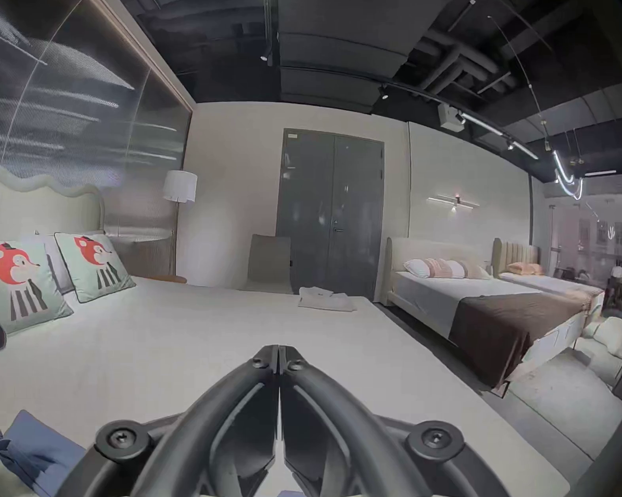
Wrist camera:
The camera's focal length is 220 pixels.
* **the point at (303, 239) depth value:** 2.9 m
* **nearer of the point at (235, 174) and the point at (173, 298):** The point at (173, 298)
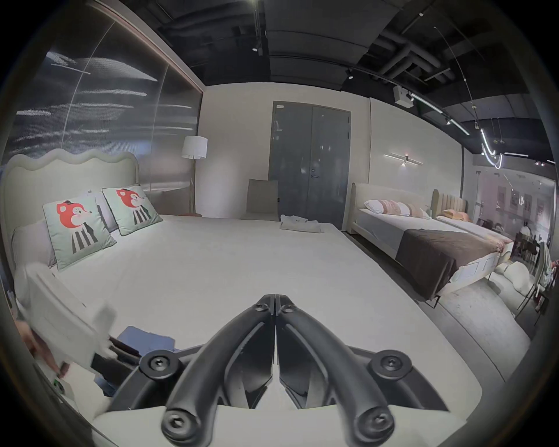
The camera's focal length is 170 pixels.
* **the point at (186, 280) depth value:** 0.5 m
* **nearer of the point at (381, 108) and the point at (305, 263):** The point at (305, 263)
